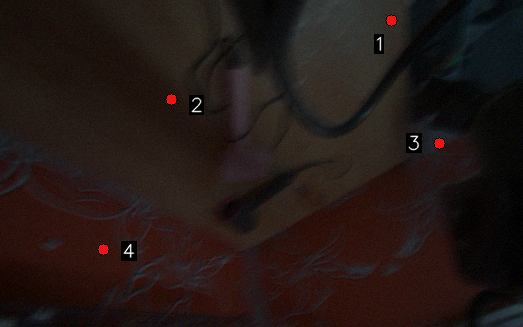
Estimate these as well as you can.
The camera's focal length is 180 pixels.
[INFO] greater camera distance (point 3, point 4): point 3
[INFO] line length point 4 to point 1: 0.726 metres
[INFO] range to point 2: 0.347 metres
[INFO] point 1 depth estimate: 0.349 metres
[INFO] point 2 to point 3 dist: 0.840 metres
